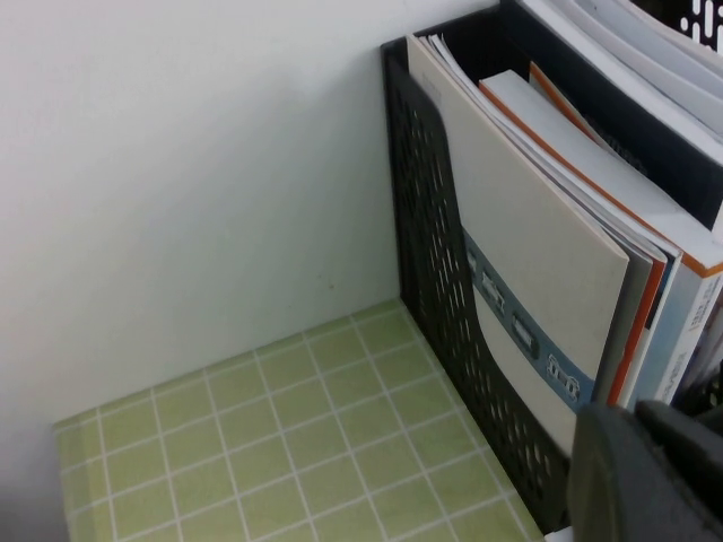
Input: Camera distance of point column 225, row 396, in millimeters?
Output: 643 millimeters
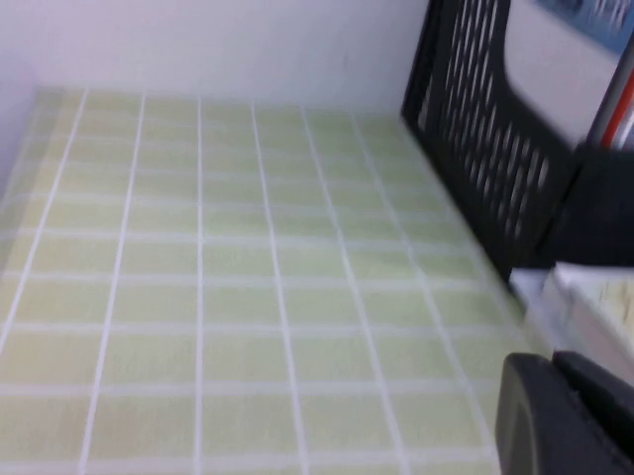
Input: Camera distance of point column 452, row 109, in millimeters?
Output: 531 millimeters
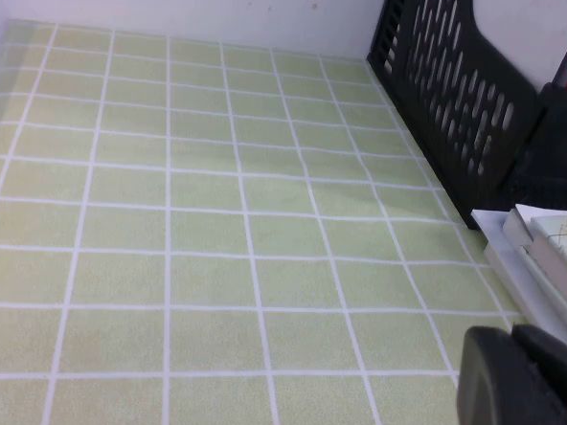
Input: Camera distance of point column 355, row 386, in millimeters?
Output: 296 millimeters
